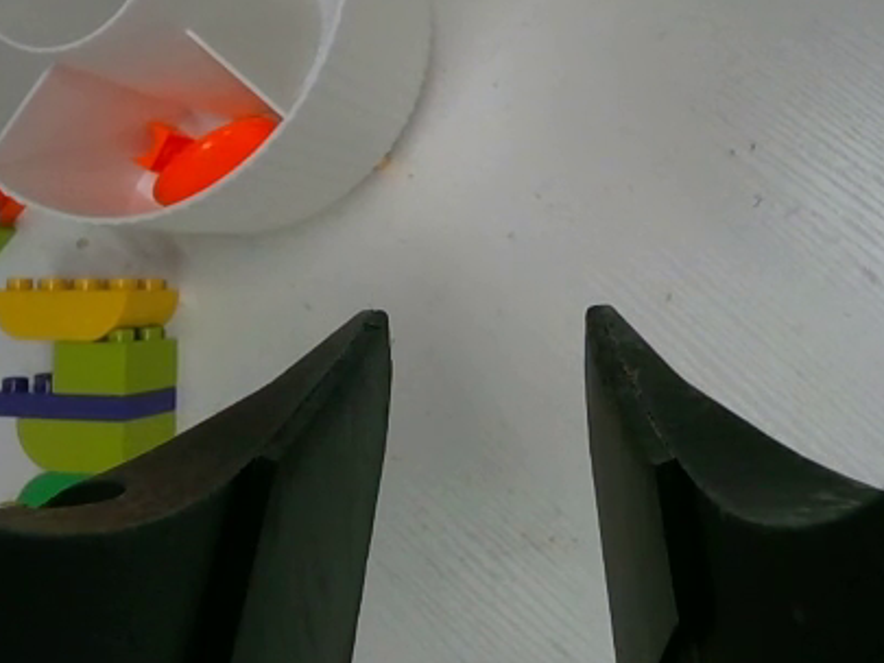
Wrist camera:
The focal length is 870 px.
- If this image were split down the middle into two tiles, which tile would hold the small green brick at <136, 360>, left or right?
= left
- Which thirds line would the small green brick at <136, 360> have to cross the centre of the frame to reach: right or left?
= right
